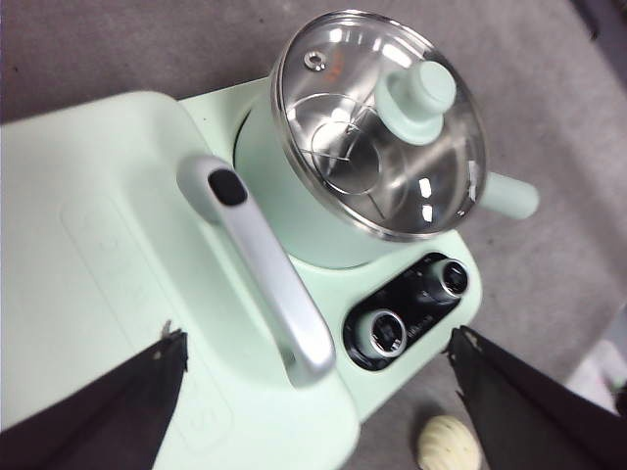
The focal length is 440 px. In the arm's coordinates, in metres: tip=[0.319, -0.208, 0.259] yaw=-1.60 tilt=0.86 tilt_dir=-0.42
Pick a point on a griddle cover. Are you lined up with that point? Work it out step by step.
Griddle cover: pixel (89, 284)
Going straight down, the gripper lands at: (220, 388)
Offset right in the image ≈ -0.072 m
Offset up in the image ≈ 0.050 m
Image right, in the arm's axes = (cos(yaw), sin(yaw)) = (cos(-1.60), sin(-1.60)) = (-0.029, -1.000)
Image up, in the arm's axes = (-sin(yaw), cos(yaw)) = (1.000, -0.029)
Move = offset right × image right + offset up × image up = -0.072 × (-0.029, -1.000) + 0.050 × (1.000, -0.029) = (0.052, 0.071) m
Target = tip + move = (0.319, -0.208) + (0.052, 0.071) = (0.371, -0.137) m
Distance to move = √(0.052² + 0.071²) = 0.088 m
Lined up (within 0.02 m)? 0.088 ≥ 0.02, so no
